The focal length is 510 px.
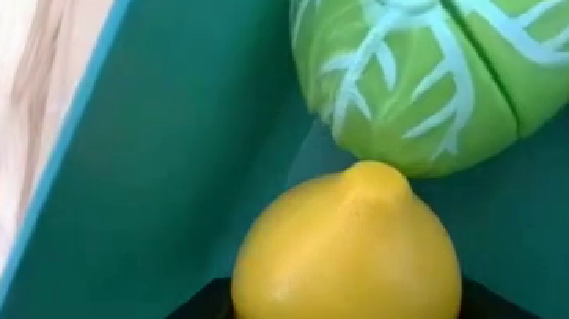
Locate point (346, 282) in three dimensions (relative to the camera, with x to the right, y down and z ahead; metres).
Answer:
(0.010, 0.020, 0.081)

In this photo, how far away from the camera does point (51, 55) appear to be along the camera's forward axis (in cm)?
12.4

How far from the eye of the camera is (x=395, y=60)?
8.5 cm

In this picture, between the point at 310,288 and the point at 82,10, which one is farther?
the point at 82,10

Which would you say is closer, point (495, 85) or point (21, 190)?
point (495, 85)

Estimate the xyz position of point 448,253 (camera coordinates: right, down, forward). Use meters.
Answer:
(0.029, 0.017, 0.089)

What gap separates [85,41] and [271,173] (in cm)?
5.3

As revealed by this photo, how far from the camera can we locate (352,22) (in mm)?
87

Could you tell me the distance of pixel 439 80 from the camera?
0.084m

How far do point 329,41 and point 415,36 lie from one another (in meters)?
0.014

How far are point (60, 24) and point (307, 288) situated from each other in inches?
3.40

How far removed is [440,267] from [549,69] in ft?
0.120

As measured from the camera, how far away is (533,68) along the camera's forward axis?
82 millimetres

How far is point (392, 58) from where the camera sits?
3.35 inches

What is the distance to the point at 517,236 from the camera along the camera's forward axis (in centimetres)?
10.6

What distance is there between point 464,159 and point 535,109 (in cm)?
1.4

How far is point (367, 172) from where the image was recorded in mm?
84

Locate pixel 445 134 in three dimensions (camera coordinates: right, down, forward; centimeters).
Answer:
(2.7, -0.4, 8.7)

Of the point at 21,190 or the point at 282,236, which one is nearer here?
the point at 282,236

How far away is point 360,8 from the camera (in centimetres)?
8.7

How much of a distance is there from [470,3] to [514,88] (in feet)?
0.050
